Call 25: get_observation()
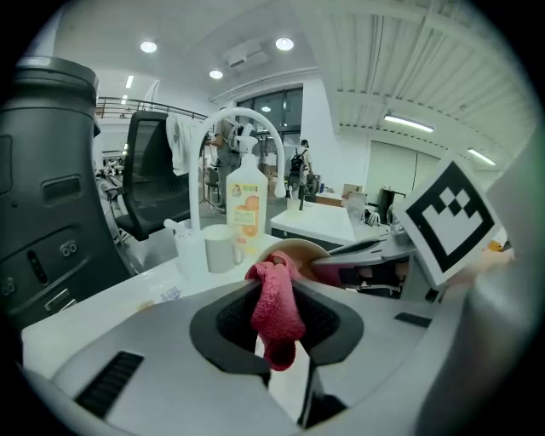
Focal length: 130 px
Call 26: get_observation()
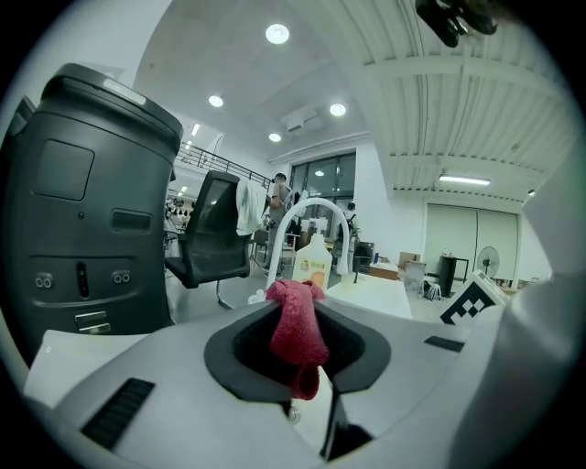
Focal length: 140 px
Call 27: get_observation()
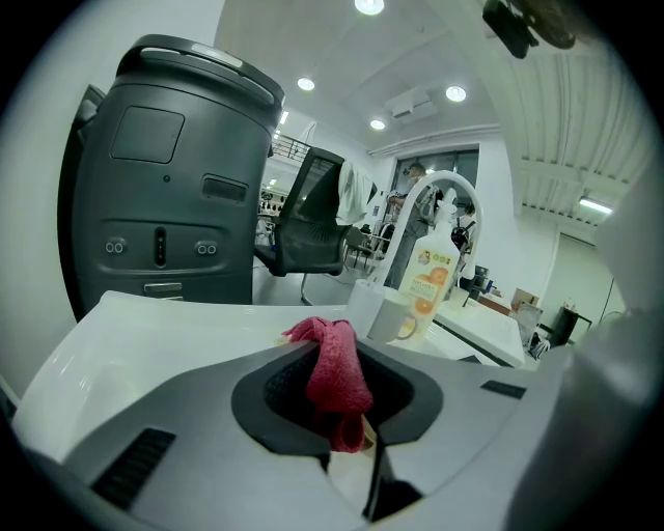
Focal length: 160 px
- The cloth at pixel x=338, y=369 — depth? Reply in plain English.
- The photo places the cloth at pixel x=338, y=369 at a depth of 7.8 centimeters.
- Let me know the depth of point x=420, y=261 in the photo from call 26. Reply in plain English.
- The distance from the camera to point x=420, y=261 in the photo from call 26 comes out to 320.5 centimeters.
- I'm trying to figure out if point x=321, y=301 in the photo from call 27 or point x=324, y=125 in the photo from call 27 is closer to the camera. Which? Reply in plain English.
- Checking point x=321, y=301 in the photo from call 27 against point x=324, y=125 in the photo from call 27, the one with less depth is point x=321, y=301 in the photo from call 27.
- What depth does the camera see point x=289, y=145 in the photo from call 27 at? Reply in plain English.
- The range from the camera to point x=289, y=145 in the photo from call 27 is 445.8 centimeters.
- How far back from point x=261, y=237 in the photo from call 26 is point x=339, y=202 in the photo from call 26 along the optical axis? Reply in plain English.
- The additional distance from the camera to point x=339, y=202 in the photo from call 26, beyond point x=261, y=237 in the photo from call 26, is 195.1 centimeters.
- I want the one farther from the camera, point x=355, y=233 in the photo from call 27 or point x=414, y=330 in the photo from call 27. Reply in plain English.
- Between point x=355, y=233 in the photo from call 27 and point x=414, y=330 in the photo from call 27, the object deeper in the scene is point x=355, y=233 in the photo from call 27.
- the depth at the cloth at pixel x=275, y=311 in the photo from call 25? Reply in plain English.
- The cloth at pixel x=275, y=311 in the photo from call 25 sits 7.7 centimeters from the camera.
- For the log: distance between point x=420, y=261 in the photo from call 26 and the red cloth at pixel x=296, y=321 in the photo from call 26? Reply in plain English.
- Between point x=420, y=261 in the photo from call 26 and the red cloth at pixel x=296, y=321 in the photo from call 26, the distance is 497.0 centimeters.
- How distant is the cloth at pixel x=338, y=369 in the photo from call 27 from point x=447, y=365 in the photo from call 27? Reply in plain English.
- Going straight from point x=447, y=365 in the photo from call 27 to the cloth at pixel x=338, y=369 in the photo from call 27 covers 5.8 centimeters.
